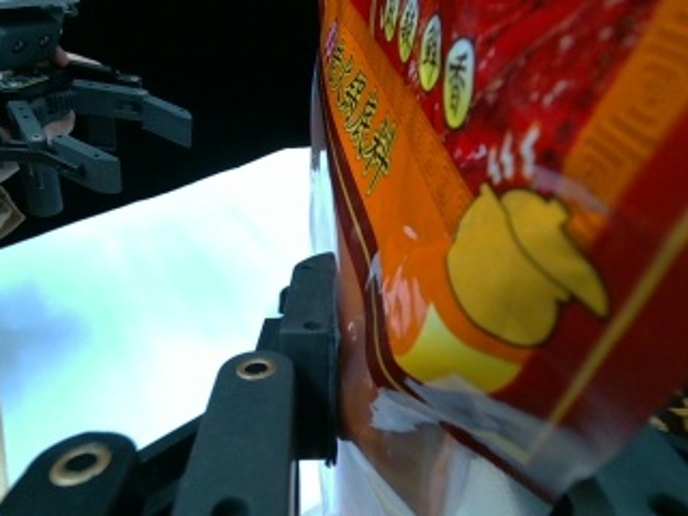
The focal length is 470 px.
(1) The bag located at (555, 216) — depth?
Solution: 4.2 centimetres
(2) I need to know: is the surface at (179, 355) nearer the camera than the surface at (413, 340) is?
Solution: no
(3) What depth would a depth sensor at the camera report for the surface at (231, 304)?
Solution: 45.3 centimetres
